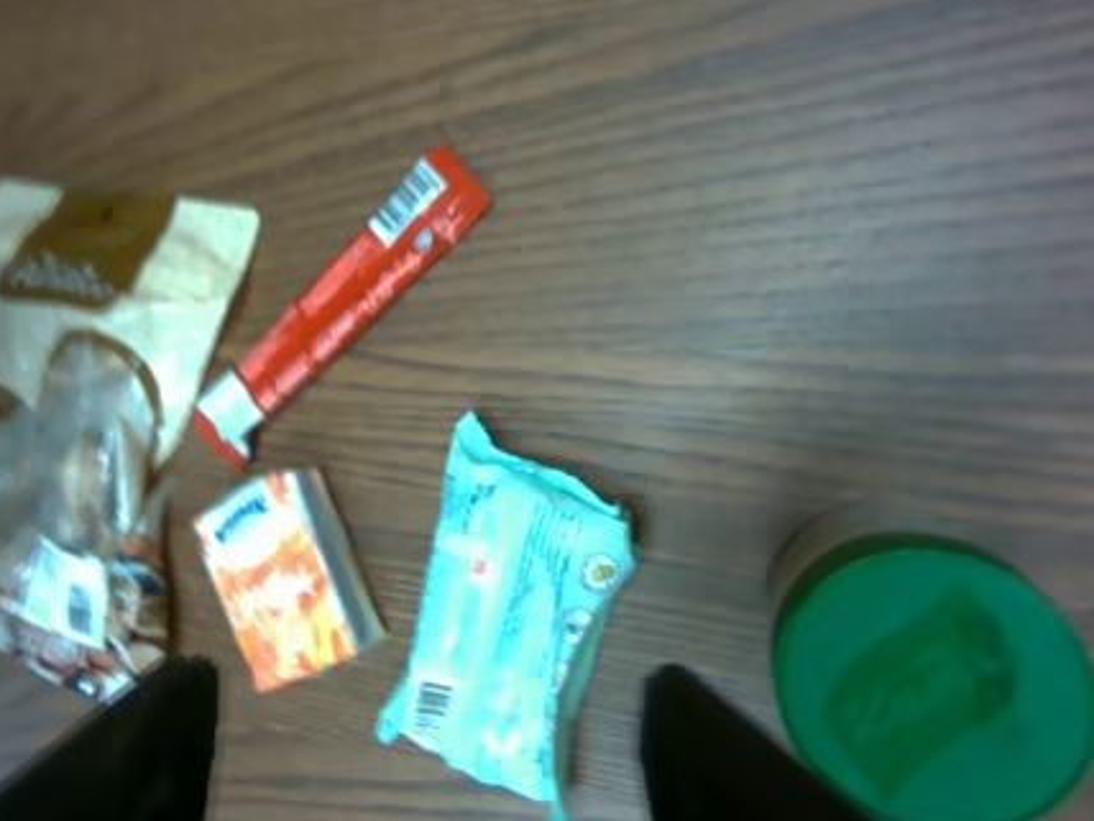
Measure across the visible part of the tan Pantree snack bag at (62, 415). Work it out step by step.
Physical size: about 21.4 cm
Endpoints: (10, 650), (112, 194)
Size in pixels = sqrt((112 - 10)^2 + (650 - 194)^2) = 467 px
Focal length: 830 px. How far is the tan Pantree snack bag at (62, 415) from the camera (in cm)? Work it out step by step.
Distance = focal length * physical size / size in pixels = 830 * 21.4 / 467 = 38.0 cm
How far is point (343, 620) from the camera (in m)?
0.315
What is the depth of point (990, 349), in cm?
25.5
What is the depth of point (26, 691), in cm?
41.0
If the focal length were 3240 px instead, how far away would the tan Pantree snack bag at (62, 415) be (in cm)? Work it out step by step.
Distance = focal length * physical size / size in pixels = 3240 * 21.4 / 467 = 148.5 cm
